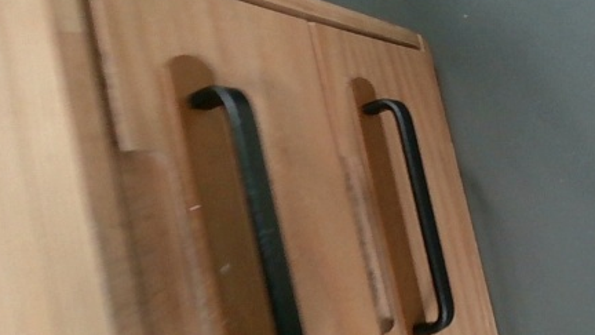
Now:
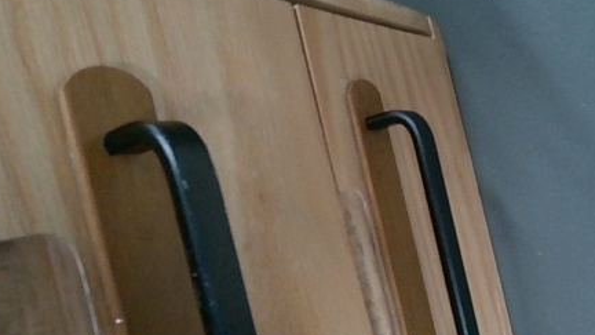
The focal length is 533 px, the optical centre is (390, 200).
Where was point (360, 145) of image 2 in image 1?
[357, 124]
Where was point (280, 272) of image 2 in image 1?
[295, 202]
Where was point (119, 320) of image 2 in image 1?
[196, 206]
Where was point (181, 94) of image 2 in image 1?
[232, 77]
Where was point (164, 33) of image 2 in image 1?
[223, 37]
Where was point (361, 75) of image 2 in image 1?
[360, 74]
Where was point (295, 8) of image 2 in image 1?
[310, 25]
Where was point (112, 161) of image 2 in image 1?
[192, 114]
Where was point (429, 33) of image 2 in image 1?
[418, 47]
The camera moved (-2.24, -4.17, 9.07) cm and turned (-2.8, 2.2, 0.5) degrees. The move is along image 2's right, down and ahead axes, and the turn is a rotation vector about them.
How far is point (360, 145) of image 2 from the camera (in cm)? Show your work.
Same point in image 1: (357, 124)
Lens distortion: small
Without the rotation = (357, 124) rotated by (2.8, -2.2, -0.5) degrees = (335, 97)
Disparity in y = 97 − 145 = -48 px
Pixels from centre = 97 − 200 = -103 px
Depth = (focal length × move down − pixels from centre × move ahead) / disparity = (533 × (-4.17) − (-103) × 9.07) / (-48) = (-2222.61 − (-934.21)) / (-48) = -1288.4 / (-48) = 26.8 cm
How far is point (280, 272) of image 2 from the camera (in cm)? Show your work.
Same point in image 1: (295, 202)
Lens distortion: small
Without the rotation = (295, 202) rotated by (2.8, -2.2, -0.5) degrees = (274, 177)
Disparity in y = 177 − 272 = -95 px
Pixels from centre = 177 − 200 = -23 px
Depth = (focal length × move down − pixels from centre × move ahead) / disparity = (533 × (-4.17) − (-23) × 9.07) / (-95) = (-2222.61 − (-208.61)) / (-95) = -2014 / (-95) = 21.2 cm
